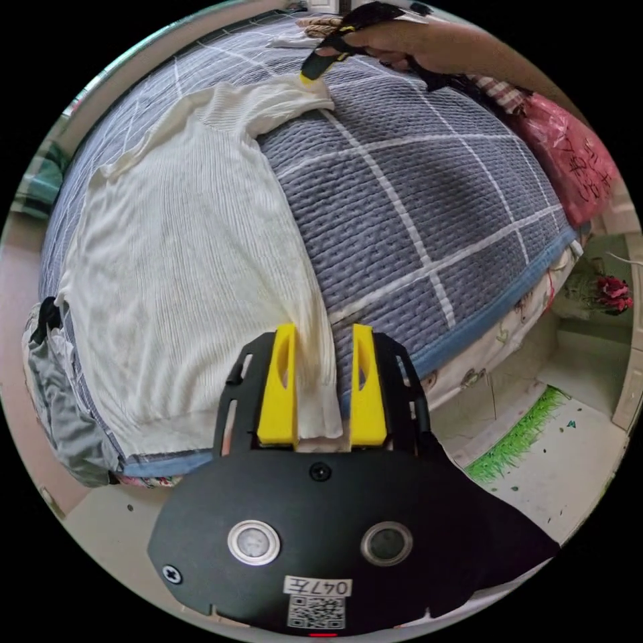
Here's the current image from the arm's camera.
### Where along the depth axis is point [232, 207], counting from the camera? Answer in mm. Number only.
173

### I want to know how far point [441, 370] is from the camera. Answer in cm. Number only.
19.9

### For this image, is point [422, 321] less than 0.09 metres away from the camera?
No

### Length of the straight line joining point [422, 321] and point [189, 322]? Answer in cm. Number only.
25.6

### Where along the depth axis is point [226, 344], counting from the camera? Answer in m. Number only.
0.179

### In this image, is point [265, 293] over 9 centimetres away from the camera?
Yes

